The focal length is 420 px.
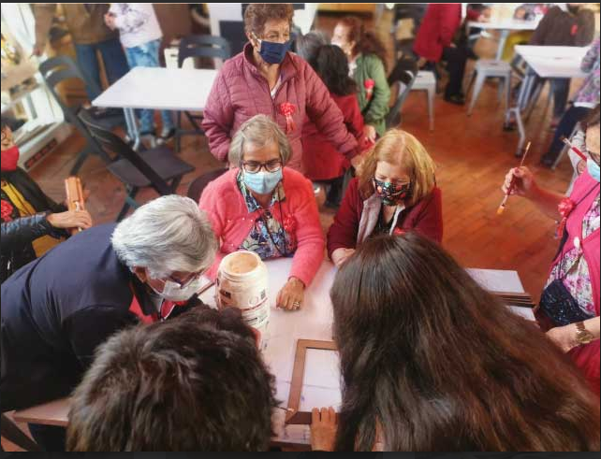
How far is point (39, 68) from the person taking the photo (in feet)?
3.96

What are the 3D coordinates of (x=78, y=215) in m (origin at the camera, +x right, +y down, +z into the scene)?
(-0.58, -0.04, 1.10)

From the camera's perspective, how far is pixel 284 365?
3.65 feet

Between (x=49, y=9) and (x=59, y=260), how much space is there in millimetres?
816

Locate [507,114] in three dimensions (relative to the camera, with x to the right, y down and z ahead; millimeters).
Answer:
(670, -372, 1356)

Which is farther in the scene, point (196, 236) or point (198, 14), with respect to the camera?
point (198, 14)

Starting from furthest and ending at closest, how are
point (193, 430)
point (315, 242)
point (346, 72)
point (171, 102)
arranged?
1. point (171, 102)
2. point (346, 72)
3. point (315, 242)
4. point (193, 430)

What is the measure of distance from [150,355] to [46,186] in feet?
2.16

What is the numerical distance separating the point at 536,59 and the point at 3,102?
149 centimetres

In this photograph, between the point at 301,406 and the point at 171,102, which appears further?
the point at 171,102

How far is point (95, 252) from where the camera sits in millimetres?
1000

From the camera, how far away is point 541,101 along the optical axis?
4.12ft

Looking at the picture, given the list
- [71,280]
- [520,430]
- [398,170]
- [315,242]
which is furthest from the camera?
[315,242]

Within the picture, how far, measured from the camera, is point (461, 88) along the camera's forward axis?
181 centimetres

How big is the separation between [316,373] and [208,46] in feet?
8.87

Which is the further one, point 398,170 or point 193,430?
point 398,170

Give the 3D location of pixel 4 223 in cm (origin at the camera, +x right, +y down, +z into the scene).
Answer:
(-63, -1, 90)

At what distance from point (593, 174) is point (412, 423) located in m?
0.52

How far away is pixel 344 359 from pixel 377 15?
6270 millimetres

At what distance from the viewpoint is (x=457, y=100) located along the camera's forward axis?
6.04 feet

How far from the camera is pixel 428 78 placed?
81.3 inches

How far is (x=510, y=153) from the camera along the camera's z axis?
111 centimetres

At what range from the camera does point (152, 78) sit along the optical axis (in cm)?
288
